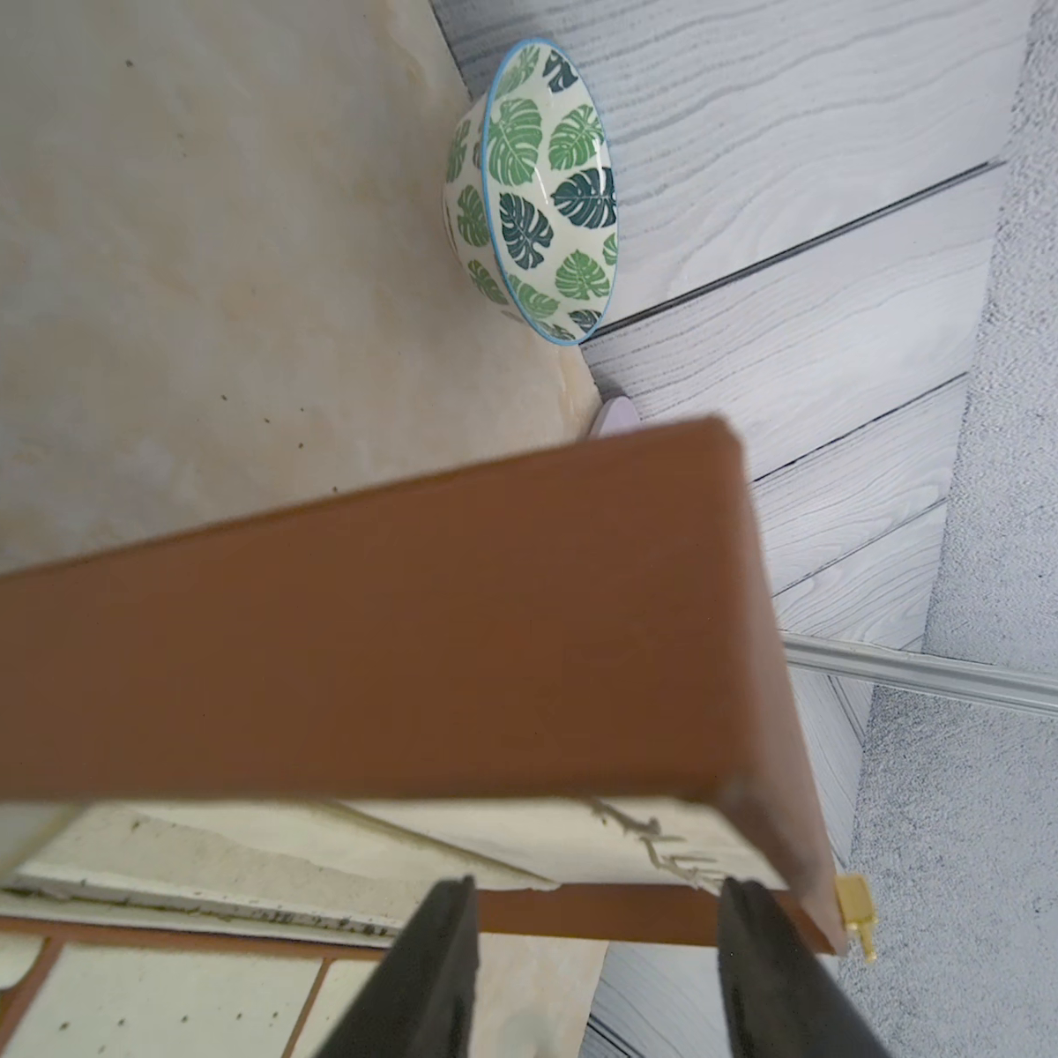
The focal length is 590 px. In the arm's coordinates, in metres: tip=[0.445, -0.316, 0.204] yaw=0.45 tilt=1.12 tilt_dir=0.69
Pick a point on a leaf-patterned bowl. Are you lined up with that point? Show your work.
Leaf-patterned bowl: at (529, 178)
Going straight down, the gripper lands at: (29, 673)
Error right in the image ≈ 0.209 m
Error up in the image ≈ 0.170 m
Image right, in the arm's axes = (cos(yaw), sin(yaw)) = (cos(0.45), sin(0.45)) = (0.900, 0.435)
Image up, in the arm's axes = (-sin(yaw), cos(yaw)) = (-0.435, 0.900)
Move = error right · image right + error up · image up = 0.209 · (0.900, 0.435) + 0.170 · (-0.435, 0.900) = (0.114, 0.244) m
Target = tip + move = (0.445, -0.316) + (0.114, 0.244) = (0.559, -0.072) m
Length of the move = √(0.114² + 0.244²) = 0.269 m
Lined up (within 0.02 m)? 0.269 ≥ 0.02, so no
